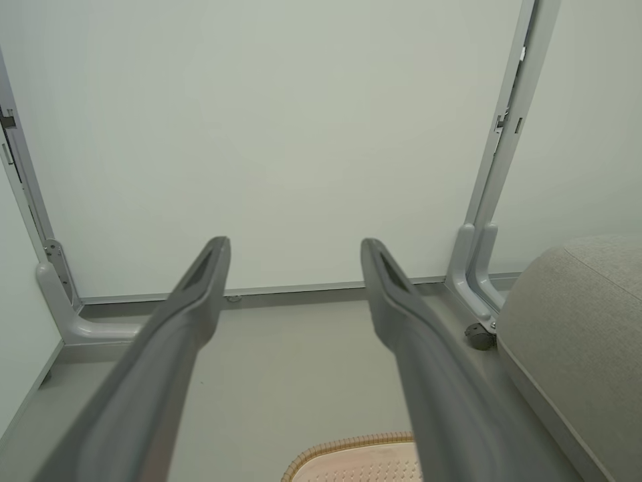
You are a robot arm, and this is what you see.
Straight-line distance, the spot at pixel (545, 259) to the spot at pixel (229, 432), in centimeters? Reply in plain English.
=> Straight-line distance, the spot at pixel (545, 259) to the spot at pixel (229, 432): 64.0 centimeters.
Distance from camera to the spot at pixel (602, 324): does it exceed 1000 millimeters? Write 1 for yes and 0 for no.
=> 0
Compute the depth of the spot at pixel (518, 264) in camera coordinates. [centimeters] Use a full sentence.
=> The spot at pixel (518, 264) has a depth from the camera of 97.6 centimeters.
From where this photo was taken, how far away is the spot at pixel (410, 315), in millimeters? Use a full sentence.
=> The camera is separated from the spot at pixel (410, 315) by 79 millimeters.
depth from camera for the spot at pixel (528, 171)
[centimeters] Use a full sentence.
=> From the lens, the spot at pixel (528, 171) is about 83.4 centimeters away.
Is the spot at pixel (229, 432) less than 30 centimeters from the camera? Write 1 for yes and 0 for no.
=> 0
